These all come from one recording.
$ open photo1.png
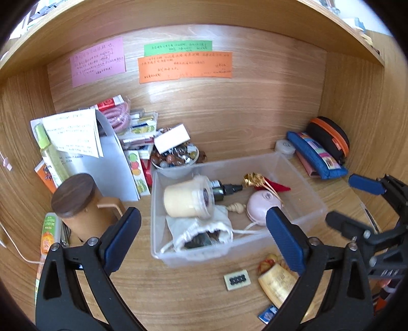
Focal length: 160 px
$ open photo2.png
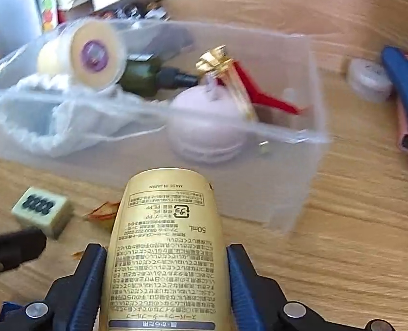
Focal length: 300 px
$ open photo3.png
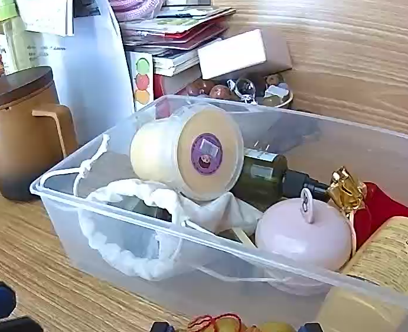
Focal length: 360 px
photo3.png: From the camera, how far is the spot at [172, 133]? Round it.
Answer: 0.23 m
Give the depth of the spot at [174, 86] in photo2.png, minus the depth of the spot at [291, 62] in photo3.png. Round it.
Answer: -0.11 m
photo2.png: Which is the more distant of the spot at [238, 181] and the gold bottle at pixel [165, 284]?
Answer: The spot at [238, 181]
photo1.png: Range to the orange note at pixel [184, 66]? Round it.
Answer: 0.29 m
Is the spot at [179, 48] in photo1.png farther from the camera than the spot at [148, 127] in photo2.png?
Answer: Yes
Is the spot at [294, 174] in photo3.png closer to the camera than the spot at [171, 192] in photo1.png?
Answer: No
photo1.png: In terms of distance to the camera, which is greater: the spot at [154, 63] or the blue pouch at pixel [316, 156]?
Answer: The blue pouch at pixel [316, 156]
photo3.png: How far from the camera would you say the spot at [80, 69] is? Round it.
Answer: 0.38 m
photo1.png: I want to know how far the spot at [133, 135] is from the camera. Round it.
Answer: 0.25 m
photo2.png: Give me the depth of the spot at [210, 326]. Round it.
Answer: 0.09 m
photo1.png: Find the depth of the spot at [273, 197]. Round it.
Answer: 0.25 m
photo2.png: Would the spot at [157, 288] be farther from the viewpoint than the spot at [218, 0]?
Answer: No
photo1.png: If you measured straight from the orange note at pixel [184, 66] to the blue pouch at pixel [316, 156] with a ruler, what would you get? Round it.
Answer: 0.38 m
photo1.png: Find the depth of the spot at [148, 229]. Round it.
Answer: 0.26 m
